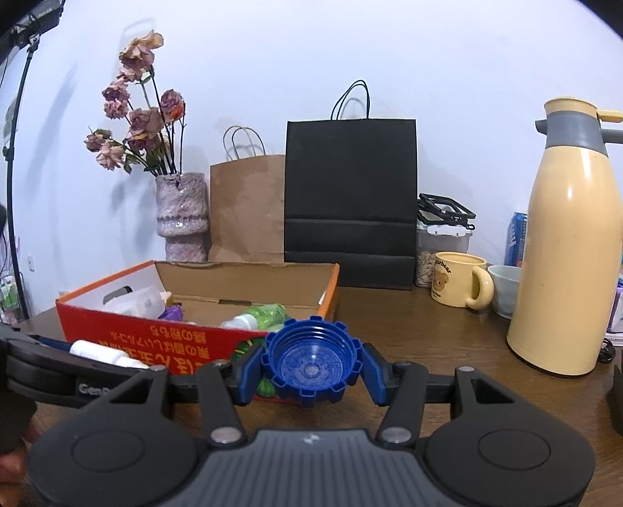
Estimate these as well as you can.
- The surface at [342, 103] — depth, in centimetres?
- Maybe 56.9cm.
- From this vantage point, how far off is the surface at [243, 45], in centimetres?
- Maybe 56.0cm.
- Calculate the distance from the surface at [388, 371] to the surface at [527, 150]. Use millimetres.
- Approximately 716mm.
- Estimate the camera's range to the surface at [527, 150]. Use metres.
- It's about 0.497m away.
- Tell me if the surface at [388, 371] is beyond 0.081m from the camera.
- Yes.
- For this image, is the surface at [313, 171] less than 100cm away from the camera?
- Yes.
